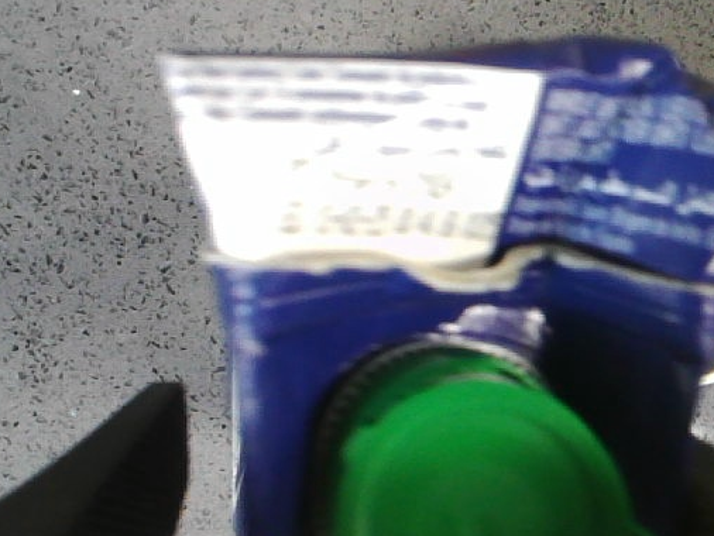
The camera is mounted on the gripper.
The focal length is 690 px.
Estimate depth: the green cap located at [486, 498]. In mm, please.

73 mm

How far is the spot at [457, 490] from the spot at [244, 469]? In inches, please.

1.2 in

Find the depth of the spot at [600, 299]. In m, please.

0.089 m

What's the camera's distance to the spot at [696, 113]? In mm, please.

84 mm

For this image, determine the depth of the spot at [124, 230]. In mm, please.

266 mm

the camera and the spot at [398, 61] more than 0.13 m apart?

no

